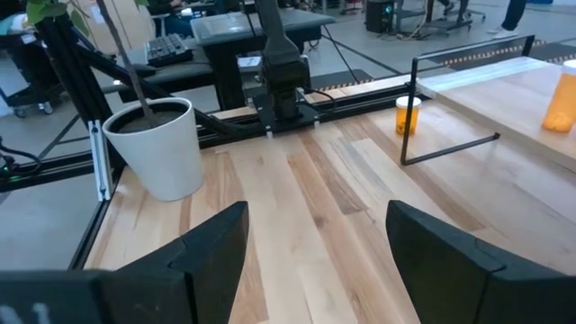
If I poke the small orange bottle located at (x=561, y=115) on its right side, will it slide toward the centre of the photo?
yes

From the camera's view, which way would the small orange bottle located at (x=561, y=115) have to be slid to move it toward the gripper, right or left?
left

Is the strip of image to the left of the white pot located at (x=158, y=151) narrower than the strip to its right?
yes

